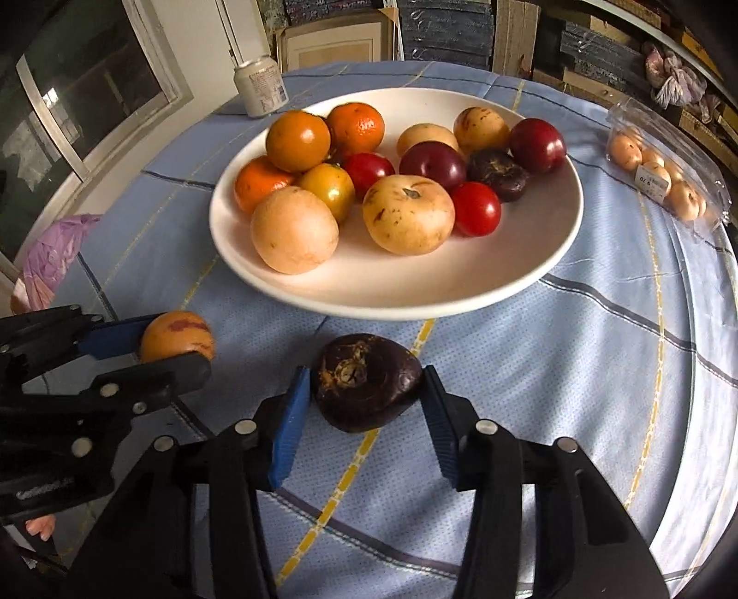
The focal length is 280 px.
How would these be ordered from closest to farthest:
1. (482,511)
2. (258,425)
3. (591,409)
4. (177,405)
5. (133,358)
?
(482,511)
(258,425)
(591,409)
(177,405)
(133,358)

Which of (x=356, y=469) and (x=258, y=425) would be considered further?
(x=356, y=469)

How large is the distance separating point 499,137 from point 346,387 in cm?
18.4

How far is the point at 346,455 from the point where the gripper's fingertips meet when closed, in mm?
37

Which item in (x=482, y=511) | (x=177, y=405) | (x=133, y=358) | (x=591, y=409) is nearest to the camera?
(x=482, y=511)

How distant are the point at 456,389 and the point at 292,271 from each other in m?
0.098

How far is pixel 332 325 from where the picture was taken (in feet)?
0.487

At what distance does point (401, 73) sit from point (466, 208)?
1.233 feet

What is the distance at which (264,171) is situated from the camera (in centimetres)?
15.3

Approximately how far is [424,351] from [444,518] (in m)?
0.082

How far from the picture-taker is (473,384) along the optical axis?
123 mm

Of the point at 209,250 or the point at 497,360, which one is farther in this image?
the point at 209,250

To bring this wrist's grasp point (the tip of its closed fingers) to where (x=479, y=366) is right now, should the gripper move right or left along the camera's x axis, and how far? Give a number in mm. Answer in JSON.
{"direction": "right", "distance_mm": 54}

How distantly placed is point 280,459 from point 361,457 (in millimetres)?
56

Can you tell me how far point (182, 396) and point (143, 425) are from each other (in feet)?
0.153

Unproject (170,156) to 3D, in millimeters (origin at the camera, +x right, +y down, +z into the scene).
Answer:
(-299, -226, 316)

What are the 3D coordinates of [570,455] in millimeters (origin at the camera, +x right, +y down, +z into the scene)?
(60, 45, 58)

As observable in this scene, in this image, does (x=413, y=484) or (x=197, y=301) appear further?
(x=197, y=301)

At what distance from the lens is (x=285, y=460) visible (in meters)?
0.076

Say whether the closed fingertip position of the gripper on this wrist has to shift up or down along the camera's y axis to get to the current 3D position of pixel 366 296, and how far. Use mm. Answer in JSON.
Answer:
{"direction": "up", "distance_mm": 40}

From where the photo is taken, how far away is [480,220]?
0.445ft

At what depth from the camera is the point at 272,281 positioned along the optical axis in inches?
5.23

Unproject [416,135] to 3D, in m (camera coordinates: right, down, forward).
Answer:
(0.036, -0.116, 0.169)

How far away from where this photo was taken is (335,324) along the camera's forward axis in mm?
149

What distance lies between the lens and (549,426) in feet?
0.343

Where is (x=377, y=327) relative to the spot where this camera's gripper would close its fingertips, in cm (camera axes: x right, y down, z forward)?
(0.5, -2.4, 1.5)

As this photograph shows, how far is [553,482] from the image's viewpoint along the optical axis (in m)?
0.054
